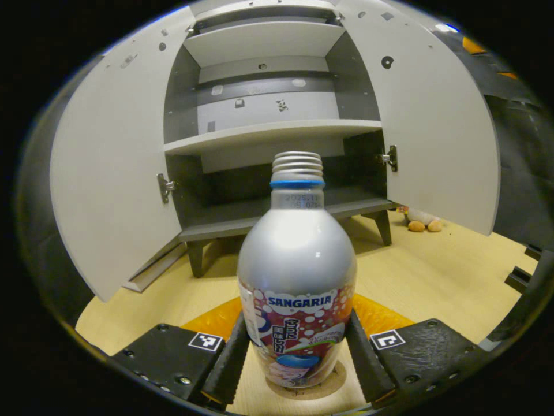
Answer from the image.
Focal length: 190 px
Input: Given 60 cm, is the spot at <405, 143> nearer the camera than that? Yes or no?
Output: Yes.
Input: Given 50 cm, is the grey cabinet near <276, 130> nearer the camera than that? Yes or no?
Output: Yes.
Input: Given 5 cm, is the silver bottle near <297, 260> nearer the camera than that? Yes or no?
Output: No.
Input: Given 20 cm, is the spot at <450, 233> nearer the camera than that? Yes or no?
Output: No.
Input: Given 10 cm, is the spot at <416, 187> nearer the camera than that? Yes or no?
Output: No.
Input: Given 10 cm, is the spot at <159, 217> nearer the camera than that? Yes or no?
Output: No.
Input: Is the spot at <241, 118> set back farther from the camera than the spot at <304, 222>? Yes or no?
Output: Yes.
